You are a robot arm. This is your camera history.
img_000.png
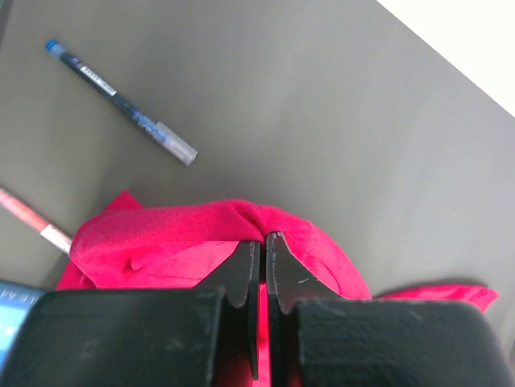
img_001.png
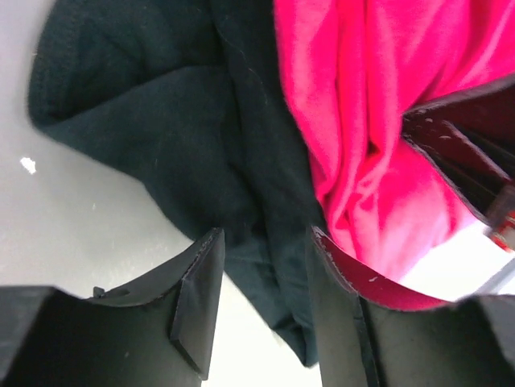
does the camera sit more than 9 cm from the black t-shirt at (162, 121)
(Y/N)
Y
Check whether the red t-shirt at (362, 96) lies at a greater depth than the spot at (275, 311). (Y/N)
N
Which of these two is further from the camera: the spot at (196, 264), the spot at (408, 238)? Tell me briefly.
It's the spot at (408, 238).
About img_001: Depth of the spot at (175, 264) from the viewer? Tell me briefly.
Somewhere near 9.7 cm.
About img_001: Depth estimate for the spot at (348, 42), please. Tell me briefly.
About 12.5 cm.
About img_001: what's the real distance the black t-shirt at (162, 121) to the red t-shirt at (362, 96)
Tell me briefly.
About 8.5 cm apart.
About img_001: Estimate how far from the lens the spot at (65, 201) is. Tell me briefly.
13.1 cm.
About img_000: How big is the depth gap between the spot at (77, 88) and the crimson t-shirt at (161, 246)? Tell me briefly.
The spot at (77, 88) is 9.1 cm farther back.
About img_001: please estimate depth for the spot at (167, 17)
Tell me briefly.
The depth is 12.0 cm.
